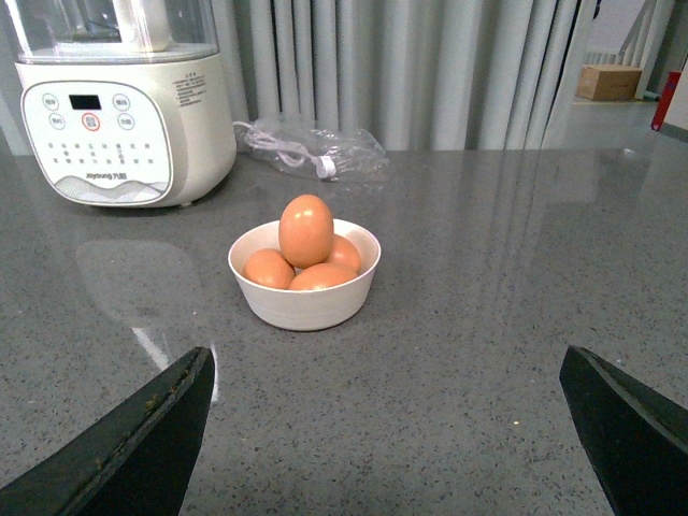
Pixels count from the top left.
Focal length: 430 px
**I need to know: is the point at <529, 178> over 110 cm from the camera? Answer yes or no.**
No

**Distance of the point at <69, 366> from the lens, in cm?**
29.3 cm

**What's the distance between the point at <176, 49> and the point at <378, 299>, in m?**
0.352 m

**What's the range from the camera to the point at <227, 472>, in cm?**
22.6 cm

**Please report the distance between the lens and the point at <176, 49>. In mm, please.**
461 mm

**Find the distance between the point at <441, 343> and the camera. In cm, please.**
31.1 cm

